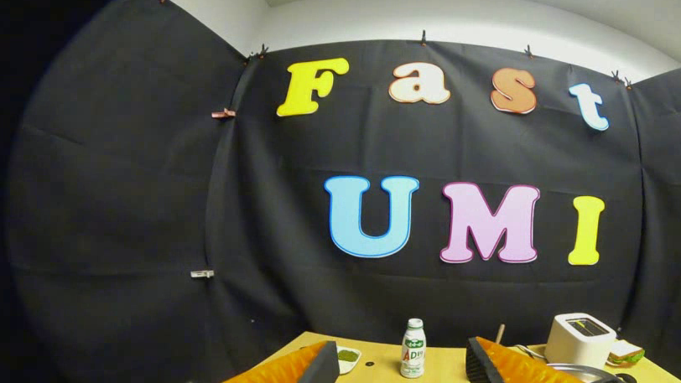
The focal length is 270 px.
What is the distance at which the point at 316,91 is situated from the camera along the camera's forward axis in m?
1.114

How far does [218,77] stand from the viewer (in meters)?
1.113

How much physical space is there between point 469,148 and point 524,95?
1.328ft

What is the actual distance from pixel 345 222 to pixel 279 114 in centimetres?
61.5

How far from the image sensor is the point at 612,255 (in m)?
0.604

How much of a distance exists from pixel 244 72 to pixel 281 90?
1.179 feet

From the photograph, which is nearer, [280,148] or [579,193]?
[579,193]

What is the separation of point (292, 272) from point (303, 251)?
0.318ft

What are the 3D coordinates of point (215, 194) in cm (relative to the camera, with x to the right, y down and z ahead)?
(-55.1, -0.2, 108.5)

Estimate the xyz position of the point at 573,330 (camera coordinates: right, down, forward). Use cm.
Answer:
(55.3, 38.3, 38.1)

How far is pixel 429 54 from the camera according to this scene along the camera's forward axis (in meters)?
1.029

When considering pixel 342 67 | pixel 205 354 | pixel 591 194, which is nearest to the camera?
pixel 591 194

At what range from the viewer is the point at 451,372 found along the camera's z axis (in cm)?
52.7

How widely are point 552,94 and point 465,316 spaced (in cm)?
113.6

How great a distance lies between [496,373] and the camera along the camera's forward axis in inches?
2.96

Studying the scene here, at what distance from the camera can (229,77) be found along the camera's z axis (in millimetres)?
1180

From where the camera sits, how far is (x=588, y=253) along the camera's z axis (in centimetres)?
65.4

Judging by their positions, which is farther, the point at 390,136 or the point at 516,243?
the point at 390,136

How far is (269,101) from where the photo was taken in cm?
117.0

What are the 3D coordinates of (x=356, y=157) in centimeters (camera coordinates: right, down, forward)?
(5.5, -14.6, 99.8)

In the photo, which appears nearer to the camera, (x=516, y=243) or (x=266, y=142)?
(x=516, y=243)

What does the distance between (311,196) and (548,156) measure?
0.940 m

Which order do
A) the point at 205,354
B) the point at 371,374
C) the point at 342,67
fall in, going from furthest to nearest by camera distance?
the point at 342,67 → the point at 205,354 → the point at 371,374
